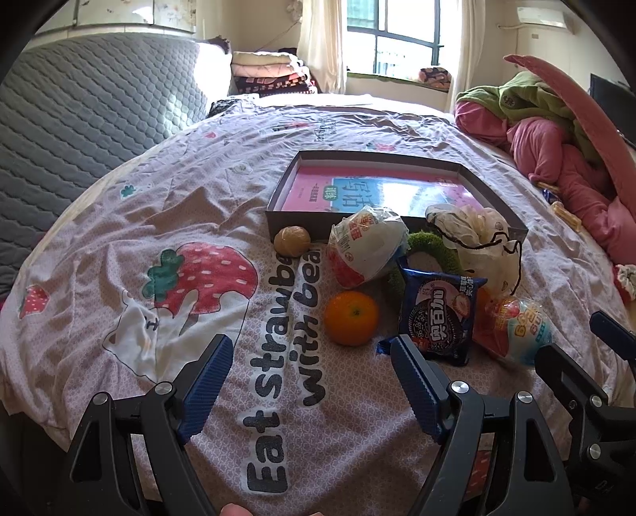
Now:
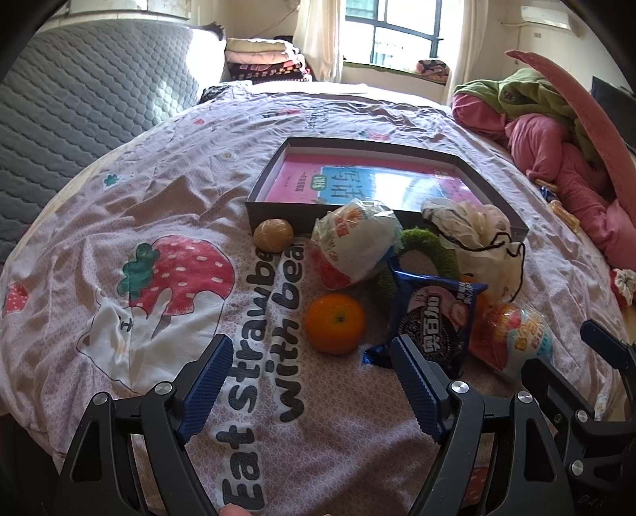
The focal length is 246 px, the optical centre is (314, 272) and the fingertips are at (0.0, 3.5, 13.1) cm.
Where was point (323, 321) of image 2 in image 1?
[340, 315]
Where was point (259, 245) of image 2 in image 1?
[279, 250]
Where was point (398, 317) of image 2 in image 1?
[407, 309]
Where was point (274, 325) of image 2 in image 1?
[296, 320]
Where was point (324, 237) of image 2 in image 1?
[340, 240]
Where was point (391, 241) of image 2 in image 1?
[399, 242]
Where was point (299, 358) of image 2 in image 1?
[319, 349]
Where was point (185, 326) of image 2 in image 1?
[212, 323]
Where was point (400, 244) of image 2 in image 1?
[408, 245]
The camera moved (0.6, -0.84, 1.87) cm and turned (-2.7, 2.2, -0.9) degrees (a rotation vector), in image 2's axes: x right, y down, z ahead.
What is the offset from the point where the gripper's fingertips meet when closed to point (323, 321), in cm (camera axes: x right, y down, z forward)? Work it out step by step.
Match in image 1: (340, 315)
Lens distortion: small
Without the rotation = (340, 315) rotated by (2.7, -2.2, 0.9) degrees = (330, 303)
Parallax in y = 303 - 321 = -18 px
Pixels from centre = 303 - 272 = 31 px
Depth = (focal length * move down - pixels from centre * move ahead) / parallax = (246 * (-0.84) - 31 * 1.87) / (-18) = (-206.64 - 57.97) / (-18) = -264.61 / (-18) = 14.7 cm
Right of the camera = (x - centre x) * depth / focal length = (323 - 314) * 14.7 / 246 = 0.5 cm
Down from the camera = (y - centre y) * depth / focal length = (321 - 272) * 14.7 / 246 = 2.9 cm
From the fingertips = (right, down, depth) - fingertips = (0.5, 2.9, 14.7) - (0.0, 3.5, 13.1) = (0.5, -0.6, 1.6) cm
Between the fingers? no
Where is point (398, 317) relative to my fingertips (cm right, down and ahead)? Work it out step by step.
Match in image 1: (407, 309)
Lens distortion: small
Without the rotation = (407, 309) rotated by (2.7, -2.2, 0.9) degrees = (395, 298)
Parallax in y = 298 - 317 = -19 px
Pixels from centre = 298 - 272 = 26 px
Depth = (focal length * move down - pixels from centre * move ahead) / parallax = (246 * (-0.84) - 26 * 1.87) / (-19) = (-206.64 - 48.62) / (-19) = -255.26 / (-19) = 13.4 cm
Right of the camera: about 4.8 cm
Down from the camera: about 2.6 cm
From the fingertips = (right, down, depth) - fingertips = (4.8, 2.6, 13.4) - (0.0, 3.5, 13.1) = (4.8, -0.9, 0.3) cm
Between the fingers? maybe
